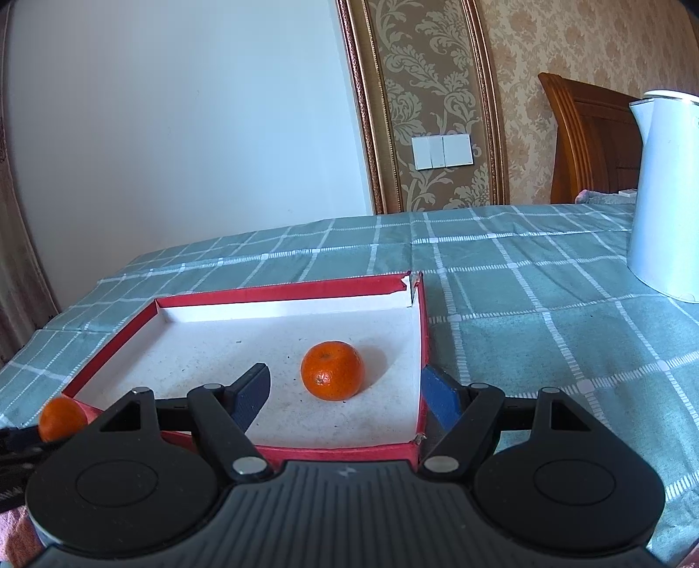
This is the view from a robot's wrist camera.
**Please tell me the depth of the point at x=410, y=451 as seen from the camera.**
Approximately 14.5 centimetres.

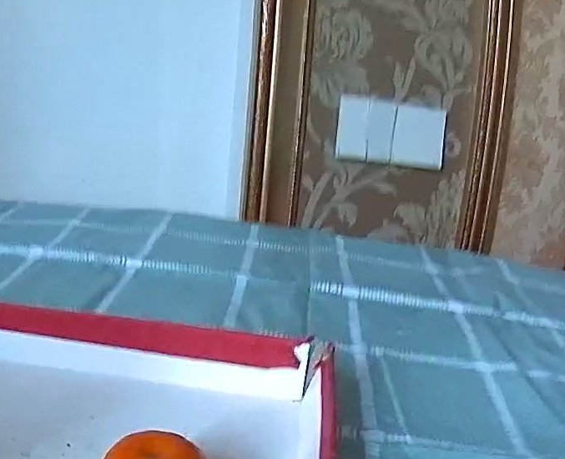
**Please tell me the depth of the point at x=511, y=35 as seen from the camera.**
Approximately 94.1 centimetres.

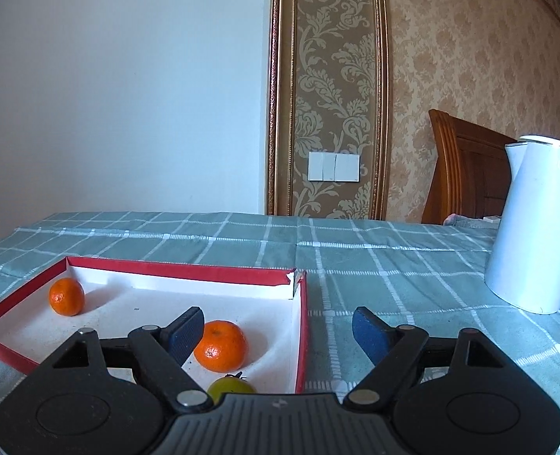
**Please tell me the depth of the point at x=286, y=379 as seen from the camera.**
Approximately 20.7 centimetres.

